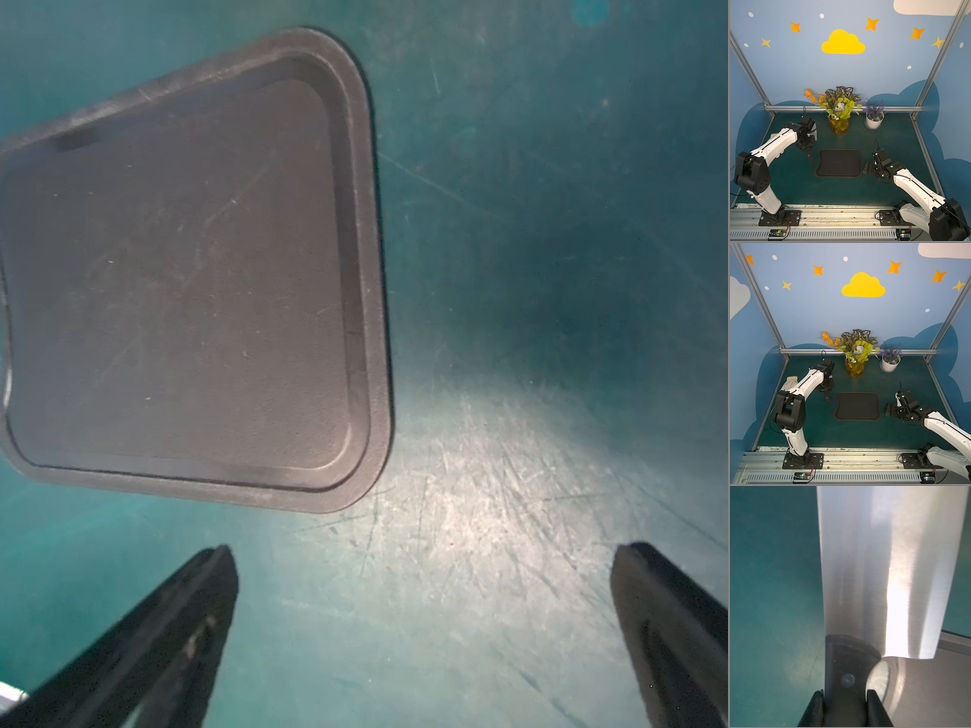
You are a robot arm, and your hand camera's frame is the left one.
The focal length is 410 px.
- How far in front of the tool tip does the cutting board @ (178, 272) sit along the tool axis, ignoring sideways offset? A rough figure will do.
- Roughly 0.15 metres ahead of the tips.
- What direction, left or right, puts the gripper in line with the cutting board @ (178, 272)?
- I'd say left.
